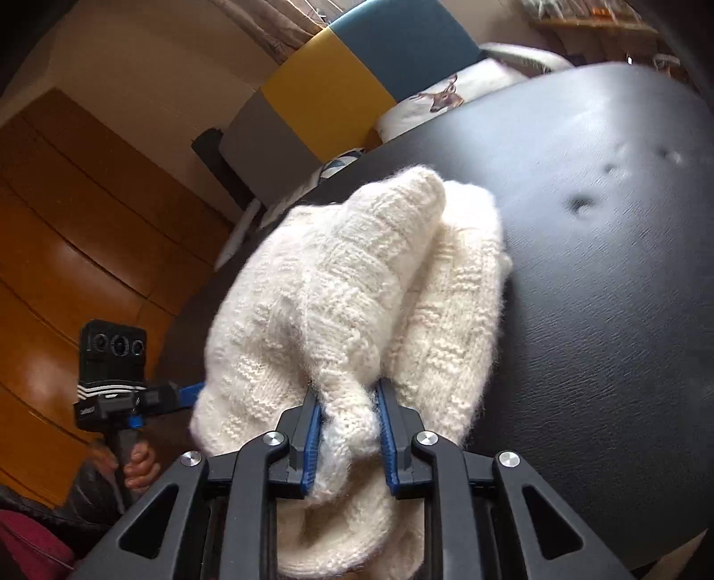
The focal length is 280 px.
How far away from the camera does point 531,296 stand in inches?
6.15

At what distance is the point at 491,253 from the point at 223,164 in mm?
1495

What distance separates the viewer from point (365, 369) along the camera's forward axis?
0.106m

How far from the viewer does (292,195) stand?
3.776 ft

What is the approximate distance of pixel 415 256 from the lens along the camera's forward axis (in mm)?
124

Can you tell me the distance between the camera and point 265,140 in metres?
0.994

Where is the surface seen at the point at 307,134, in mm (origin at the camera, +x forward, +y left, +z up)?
(930, 175, 706)

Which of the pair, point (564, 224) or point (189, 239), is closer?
point (564, 224)

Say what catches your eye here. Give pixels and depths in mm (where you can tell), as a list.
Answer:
- wooden wardrobe [67,246]
- cream knitted sweater [357,286]: 112 mm
- deer [446,96]: 541 mm
- black leather-textured tabletop [603,268]

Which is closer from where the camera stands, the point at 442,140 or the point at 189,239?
the point at 442,140

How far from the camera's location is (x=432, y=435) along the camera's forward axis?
77 millimetres

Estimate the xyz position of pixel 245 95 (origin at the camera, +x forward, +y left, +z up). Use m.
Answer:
(0.959, 0.520, 1.053)

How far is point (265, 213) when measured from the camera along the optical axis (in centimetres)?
123.1

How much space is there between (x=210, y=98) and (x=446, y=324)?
5.151ft

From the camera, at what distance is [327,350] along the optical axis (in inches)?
4.07

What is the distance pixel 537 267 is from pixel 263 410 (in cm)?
19.3

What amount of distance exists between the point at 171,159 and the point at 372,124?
132.1cm
